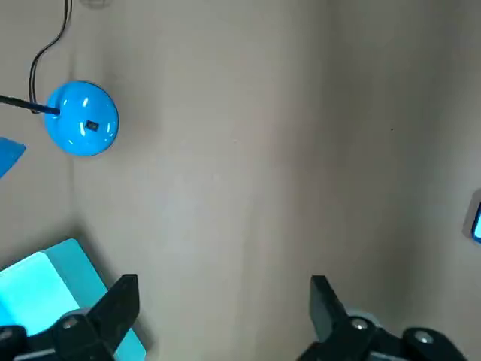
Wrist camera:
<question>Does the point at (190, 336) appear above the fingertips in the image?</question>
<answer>No.</answer>
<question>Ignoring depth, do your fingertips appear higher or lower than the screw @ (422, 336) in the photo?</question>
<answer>Higher.</answer>
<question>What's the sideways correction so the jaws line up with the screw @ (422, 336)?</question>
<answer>0.065 m right.</answer>
